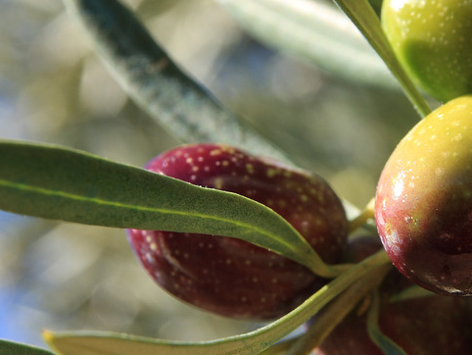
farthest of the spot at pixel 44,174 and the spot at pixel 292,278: The spot at pixel 292,278
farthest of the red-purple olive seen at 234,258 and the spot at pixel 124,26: The spot at pixel 124,26
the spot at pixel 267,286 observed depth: 0.133 meters
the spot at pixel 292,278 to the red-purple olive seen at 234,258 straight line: 0.007 meters
